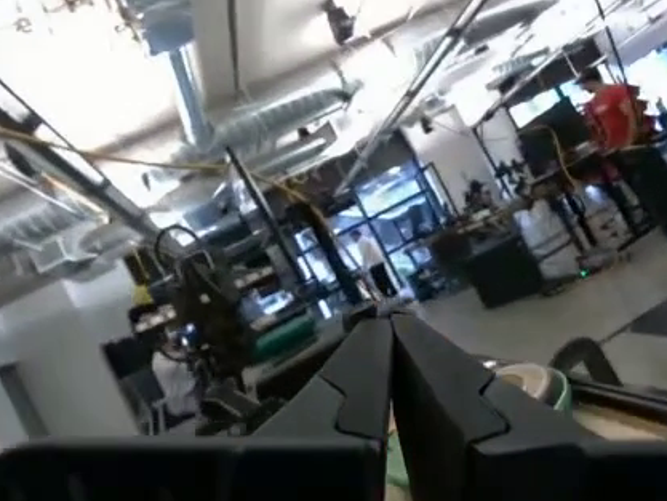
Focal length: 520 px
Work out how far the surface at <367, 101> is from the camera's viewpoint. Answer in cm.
547.3 cm
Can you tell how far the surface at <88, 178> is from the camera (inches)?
143.6 in
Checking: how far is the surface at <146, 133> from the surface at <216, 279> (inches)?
171.6 in
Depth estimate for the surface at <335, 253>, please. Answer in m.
1.792 m
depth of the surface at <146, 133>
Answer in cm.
456.9 cm
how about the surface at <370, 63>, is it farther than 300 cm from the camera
Yes
